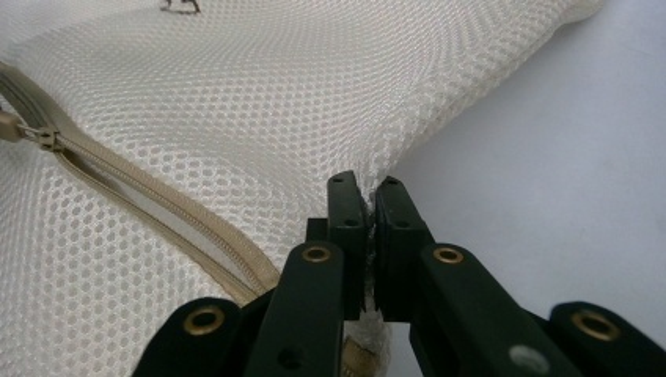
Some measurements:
Q1. Find the zipper. Give the pixel, then the depth in cm. Don't guess: give 'skip' if it isn't shown.
A1. (x=156, y=201), 10.9 centimetres

Q2. Where in the image can you see the slider? Don't guess: give 'skip' if it isn't shown.
A2. (x=44, y=140)

Q3. Quick check: how far is the surface at (x=457, y=62) from the surface at (x=641, y=19)?
A3. ~14.0 centimetres

